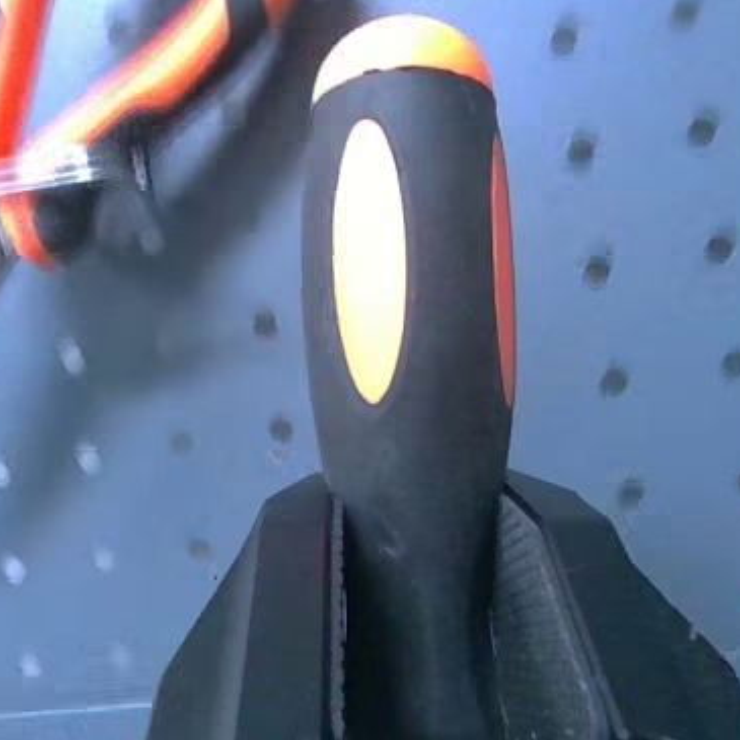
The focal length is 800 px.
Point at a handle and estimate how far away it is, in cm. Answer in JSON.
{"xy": [408, 240], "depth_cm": 8.0}
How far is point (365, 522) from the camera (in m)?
0.083
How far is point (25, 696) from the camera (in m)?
0.191
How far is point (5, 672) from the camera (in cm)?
19.1
